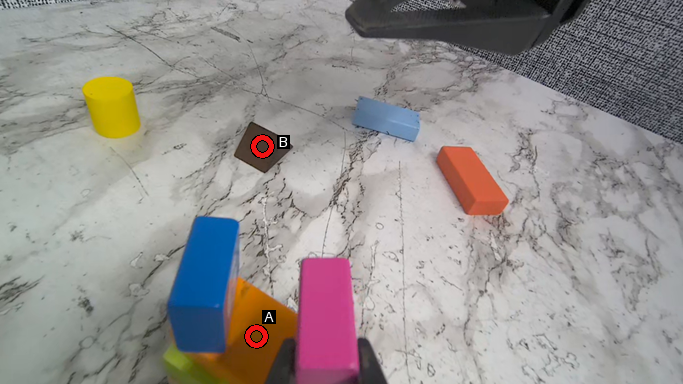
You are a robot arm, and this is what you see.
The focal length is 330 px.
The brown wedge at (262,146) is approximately 0.03 m in width.
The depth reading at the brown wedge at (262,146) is 0.24 m.
